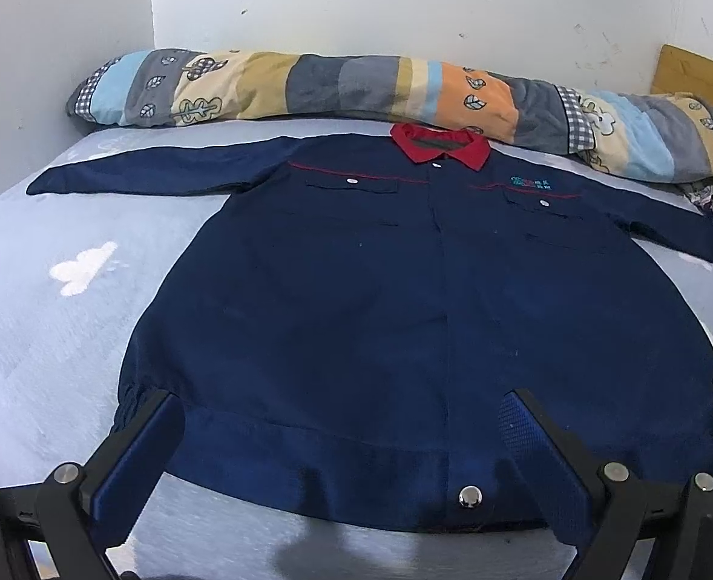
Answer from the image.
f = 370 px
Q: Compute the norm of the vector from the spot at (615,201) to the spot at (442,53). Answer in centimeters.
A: 86.1 centimeters
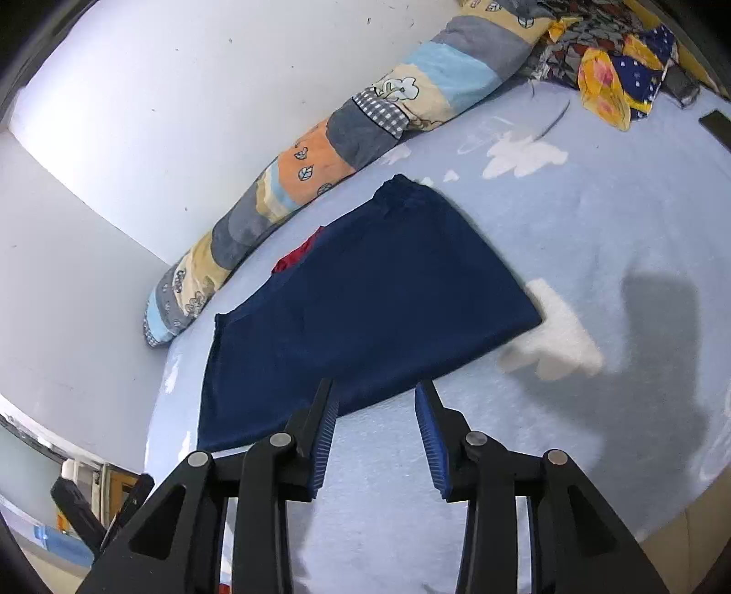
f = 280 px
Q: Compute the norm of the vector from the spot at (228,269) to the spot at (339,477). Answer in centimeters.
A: 73.9 centimeters
